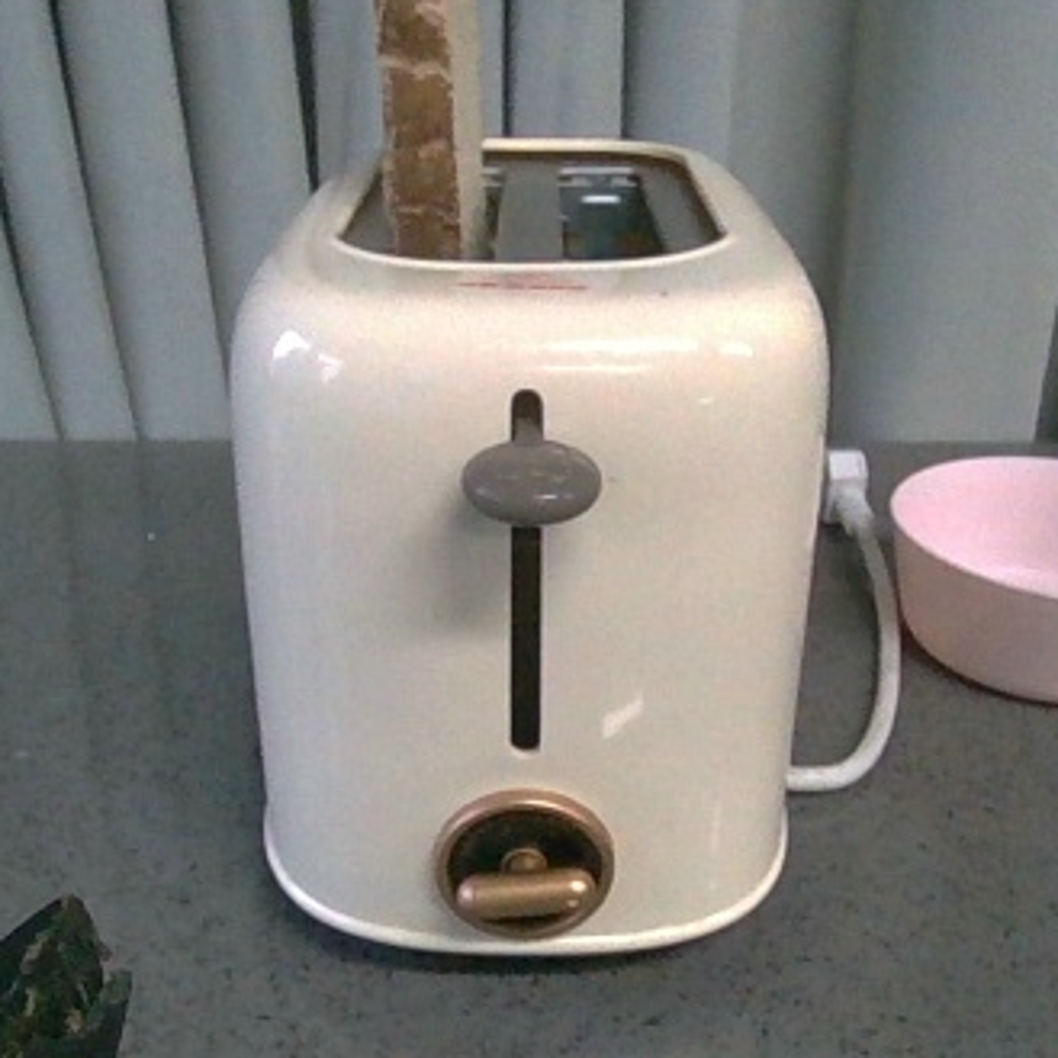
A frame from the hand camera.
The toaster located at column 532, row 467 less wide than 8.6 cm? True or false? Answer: False.
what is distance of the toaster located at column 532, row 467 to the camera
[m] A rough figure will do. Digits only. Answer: 0.22
